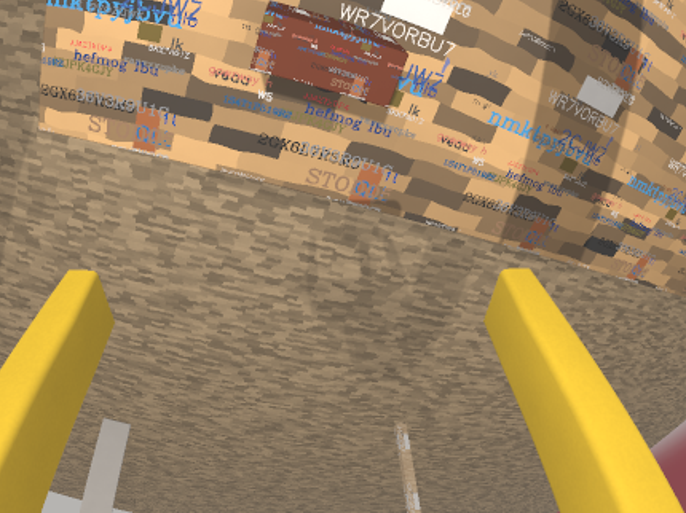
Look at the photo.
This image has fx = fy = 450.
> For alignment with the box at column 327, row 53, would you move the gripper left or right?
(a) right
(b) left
a
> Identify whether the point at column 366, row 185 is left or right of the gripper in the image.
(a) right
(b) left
a
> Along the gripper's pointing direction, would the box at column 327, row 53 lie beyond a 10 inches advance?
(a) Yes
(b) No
b
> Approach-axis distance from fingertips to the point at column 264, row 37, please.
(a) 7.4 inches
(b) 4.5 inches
a
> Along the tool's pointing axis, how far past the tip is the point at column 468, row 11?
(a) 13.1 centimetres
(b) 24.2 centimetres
b
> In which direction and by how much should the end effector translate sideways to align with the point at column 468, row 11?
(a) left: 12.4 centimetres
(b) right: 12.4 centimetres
b
